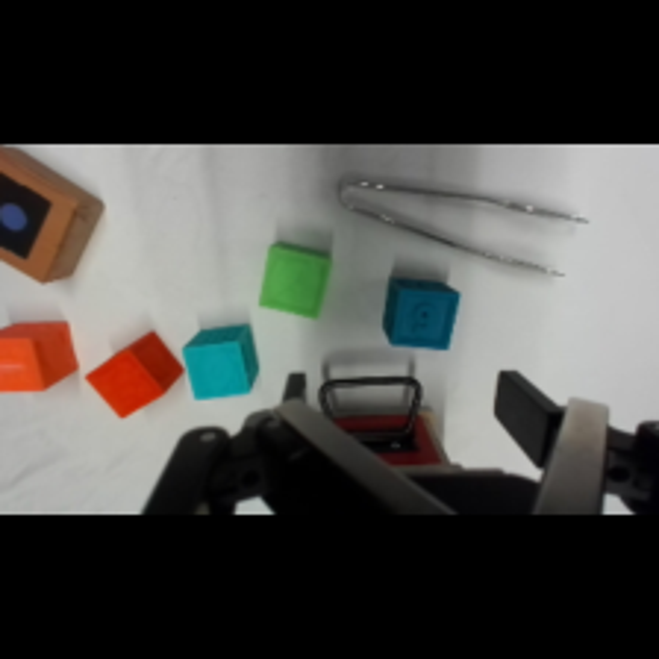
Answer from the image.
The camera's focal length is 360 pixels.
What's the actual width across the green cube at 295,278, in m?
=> 0.052
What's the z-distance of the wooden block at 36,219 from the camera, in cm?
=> 31.0
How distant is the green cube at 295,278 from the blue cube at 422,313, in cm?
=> 11.9
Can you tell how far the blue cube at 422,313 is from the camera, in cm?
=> 32.6
